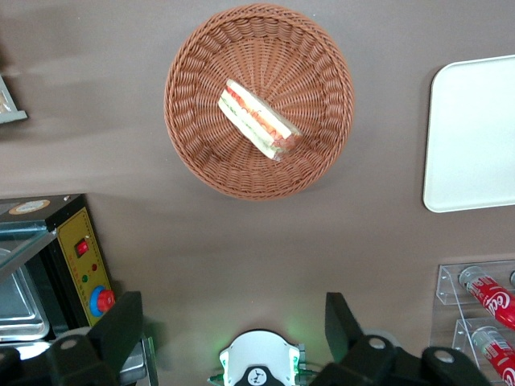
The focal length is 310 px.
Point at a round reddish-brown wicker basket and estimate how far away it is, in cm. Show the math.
Pixel: (267, 47)
Endpoints: (164, 102), (352, 102)
Size in pixels = 352 - 164 = 188 px
Real size ≈ 28.8 cm
Distance = focal length * real size / size in pixels = 310 * 28.8 / 188 = 47.5 cm
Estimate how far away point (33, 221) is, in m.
0.48
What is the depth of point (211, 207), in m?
0.60
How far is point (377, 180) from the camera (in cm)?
57.8
